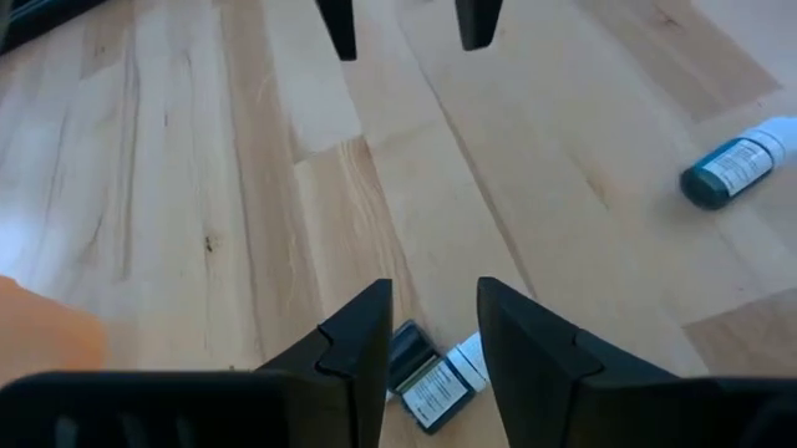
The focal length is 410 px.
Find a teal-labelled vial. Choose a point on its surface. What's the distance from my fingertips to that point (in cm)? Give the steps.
Where the fingertips would meet: pixel (438, 299), depth ≈ 11.0 cm
Teal-labelled vial: pixel (737, 162), depth ≈ 14.5 cm
Forward = object depth - fingertip depth = 14.5 - 11.0 = 3.5 cm
Right of the fingertips ≈ 11.2 cm
Down from the fingertips ≈ -4.3 cm
Straight-line distance = √(forward² + right² + down²) = √(3.5² + 11.2² + (-4.3)²) = 12.5 cm
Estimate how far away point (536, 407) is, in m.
0.071
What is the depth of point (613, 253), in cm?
16.1
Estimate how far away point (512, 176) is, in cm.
18.8
